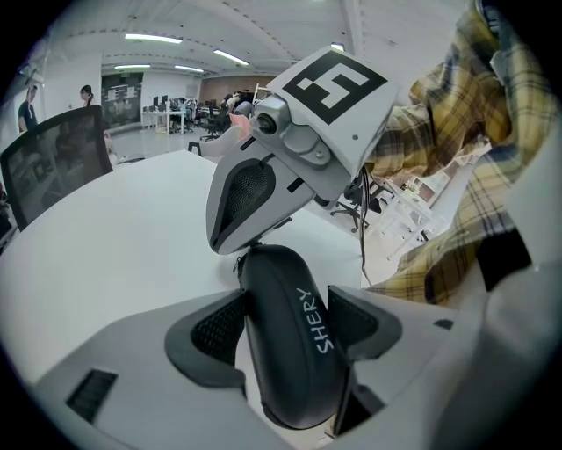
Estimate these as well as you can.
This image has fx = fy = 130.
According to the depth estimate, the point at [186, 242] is 6 inches from the camera.
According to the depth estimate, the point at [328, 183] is 4 inches from the camera.
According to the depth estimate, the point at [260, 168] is 5 inches from the camera.
